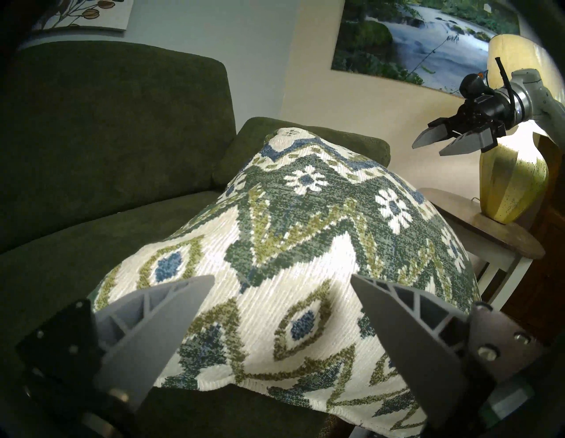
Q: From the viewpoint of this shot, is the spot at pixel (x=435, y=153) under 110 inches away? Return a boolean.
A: true
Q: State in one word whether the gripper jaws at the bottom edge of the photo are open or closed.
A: Open
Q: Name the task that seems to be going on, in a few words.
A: Handling a patterned cushion on a sofa
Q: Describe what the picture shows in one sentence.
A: A patterned green, cream and blue cushion is in front of a robot gripper by a dark green sofa, with a second gripper, a yellow lamp on a side table and pictures on the wall behind.
